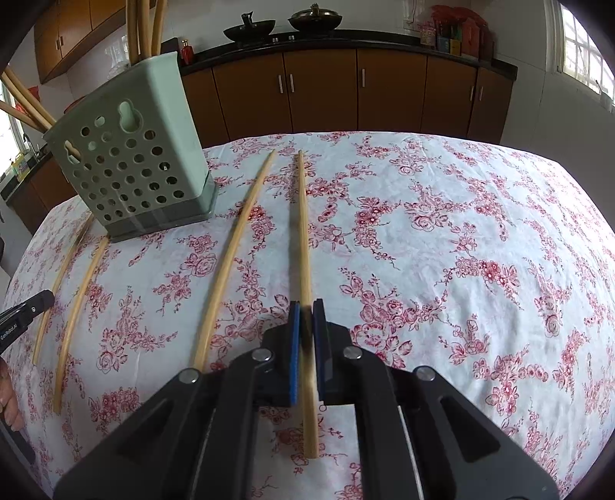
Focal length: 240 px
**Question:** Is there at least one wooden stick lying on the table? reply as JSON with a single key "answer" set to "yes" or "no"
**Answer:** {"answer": "yes"}

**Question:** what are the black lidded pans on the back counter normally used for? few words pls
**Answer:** Cooking food

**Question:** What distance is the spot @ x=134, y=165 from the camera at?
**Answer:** Approx. 13.4 centimeters.

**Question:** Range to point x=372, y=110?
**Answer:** Approx. 110.8 centimeters.

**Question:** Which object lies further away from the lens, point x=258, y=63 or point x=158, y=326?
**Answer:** Point x=258, y=63.

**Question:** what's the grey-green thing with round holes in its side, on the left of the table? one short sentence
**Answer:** It's a plastic basket with wooden sticks standing in it.

